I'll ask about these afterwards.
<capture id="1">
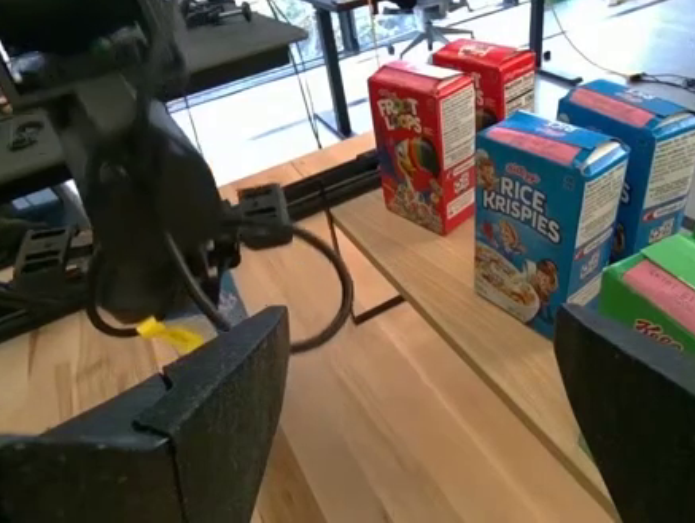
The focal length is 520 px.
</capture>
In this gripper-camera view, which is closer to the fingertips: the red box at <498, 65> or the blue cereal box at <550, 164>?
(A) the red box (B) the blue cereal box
B
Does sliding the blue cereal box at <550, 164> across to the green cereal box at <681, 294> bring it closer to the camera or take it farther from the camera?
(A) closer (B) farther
A
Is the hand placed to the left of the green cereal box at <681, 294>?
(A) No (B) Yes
B
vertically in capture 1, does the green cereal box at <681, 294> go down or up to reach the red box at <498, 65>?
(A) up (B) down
A
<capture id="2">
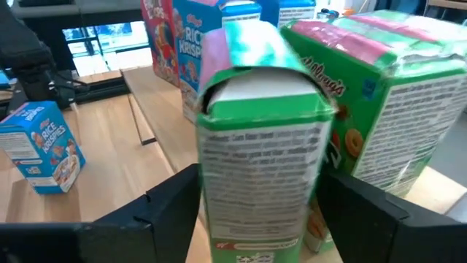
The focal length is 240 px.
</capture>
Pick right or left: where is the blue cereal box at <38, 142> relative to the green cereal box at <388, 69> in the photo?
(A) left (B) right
A
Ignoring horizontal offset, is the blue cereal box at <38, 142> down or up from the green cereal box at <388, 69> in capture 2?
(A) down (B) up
A
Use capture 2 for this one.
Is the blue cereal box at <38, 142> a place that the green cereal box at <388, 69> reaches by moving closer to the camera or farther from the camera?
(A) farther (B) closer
A
